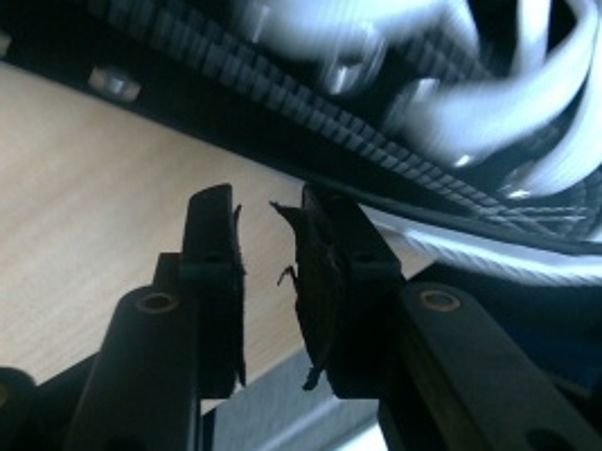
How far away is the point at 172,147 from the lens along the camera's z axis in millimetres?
143

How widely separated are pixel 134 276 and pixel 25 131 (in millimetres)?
54

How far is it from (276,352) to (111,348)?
4.66 inches

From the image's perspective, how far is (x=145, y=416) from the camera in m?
0.053

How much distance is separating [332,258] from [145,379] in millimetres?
42

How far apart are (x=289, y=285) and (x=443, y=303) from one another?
0.093m

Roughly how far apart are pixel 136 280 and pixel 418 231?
8.8 cm

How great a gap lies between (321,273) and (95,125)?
8.4 centimetres

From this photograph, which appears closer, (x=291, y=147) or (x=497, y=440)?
(x=497, y=440)

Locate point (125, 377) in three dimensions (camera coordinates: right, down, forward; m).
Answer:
(-0.022, 0.019, 0.058)

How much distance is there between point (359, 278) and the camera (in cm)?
8.2

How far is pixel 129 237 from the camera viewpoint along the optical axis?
14.8 cm

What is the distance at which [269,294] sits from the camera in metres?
0.168

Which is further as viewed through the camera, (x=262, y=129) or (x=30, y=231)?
(x=30, y=231)

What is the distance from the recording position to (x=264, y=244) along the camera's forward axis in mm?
161

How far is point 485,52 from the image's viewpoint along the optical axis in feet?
0.382

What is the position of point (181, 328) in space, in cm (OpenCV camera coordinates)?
(-1.7, 1.5, 6.9)

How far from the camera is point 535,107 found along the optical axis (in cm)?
11.9

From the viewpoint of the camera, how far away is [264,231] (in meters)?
0.160

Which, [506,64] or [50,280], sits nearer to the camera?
[506,64]

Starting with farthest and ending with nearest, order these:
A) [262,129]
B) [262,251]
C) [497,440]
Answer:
[262,251] > [262,129] > [497,440]

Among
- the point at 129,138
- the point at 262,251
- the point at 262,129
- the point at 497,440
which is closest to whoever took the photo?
the point at 497,440

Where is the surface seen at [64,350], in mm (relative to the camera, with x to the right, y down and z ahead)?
(-80, 42, 156)
